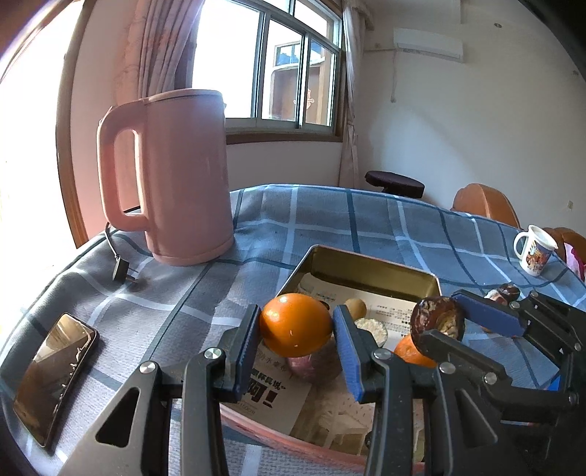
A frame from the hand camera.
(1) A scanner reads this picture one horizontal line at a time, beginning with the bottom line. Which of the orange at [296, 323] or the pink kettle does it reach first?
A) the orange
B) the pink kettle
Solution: A
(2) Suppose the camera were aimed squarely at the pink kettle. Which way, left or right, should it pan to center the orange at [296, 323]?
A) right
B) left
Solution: A
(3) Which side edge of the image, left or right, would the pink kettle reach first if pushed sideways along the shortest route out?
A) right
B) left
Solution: B
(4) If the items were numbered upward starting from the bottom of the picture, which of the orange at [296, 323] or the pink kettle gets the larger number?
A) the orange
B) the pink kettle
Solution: B
